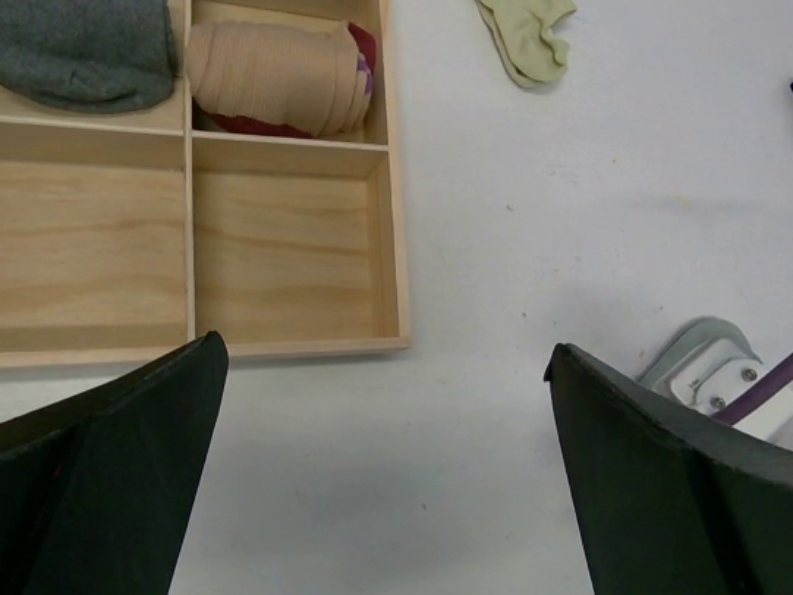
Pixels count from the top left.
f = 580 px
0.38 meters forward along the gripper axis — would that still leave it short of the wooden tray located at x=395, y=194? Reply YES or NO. NO.
